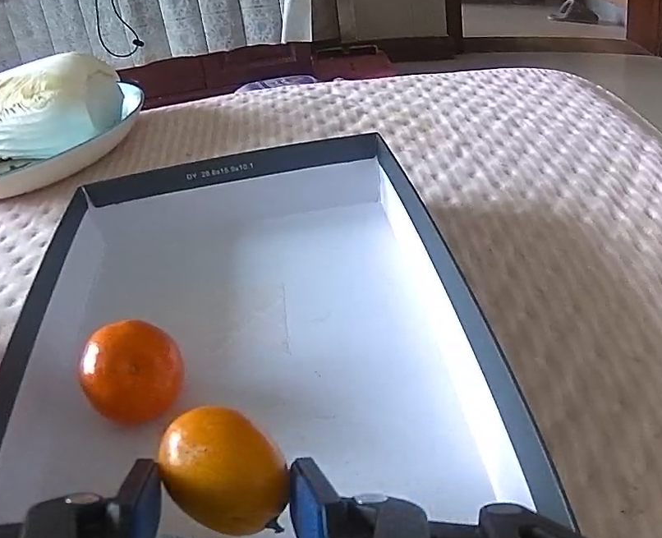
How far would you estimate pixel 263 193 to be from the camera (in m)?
0.34

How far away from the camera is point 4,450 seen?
18.6 centimetres

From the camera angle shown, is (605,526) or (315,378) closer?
(605,526)

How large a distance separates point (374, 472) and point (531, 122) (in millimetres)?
333

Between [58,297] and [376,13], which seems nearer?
[58,297]

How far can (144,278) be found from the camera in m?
0.30

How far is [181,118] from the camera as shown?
0.50 m

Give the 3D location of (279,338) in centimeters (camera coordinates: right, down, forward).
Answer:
(-2.2, 3.0, 26.1)

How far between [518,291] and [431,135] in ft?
0.61

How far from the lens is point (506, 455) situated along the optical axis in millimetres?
179

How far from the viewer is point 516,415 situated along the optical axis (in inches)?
6.71

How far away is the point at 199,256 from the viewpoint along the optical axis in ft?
1.03

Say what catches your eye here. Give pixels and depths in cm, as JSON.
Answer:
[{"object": "yellow-orange citrus fruit", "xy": [222, 467], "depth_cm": 12.6}, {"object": "rounder orange tangerine", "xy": [131, 372], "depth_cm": 20.8}, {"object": "shallow dark-rimmed box", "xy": [456, 280], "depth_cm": 22.4}]

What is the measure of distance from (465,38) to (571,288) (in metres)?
2.19

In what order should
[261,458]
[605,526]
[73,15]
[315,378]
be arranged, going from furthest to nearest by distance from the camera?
1. [73,15]
2. [315,378]
3. [605,526]
4. [261,458]

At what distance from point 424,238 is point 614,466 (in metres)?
0.12

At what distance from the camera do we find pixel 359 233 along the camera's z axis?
1.064 ft

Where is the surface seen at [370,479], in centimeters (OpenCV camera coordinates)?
(1.5, 7.1, 19.9)
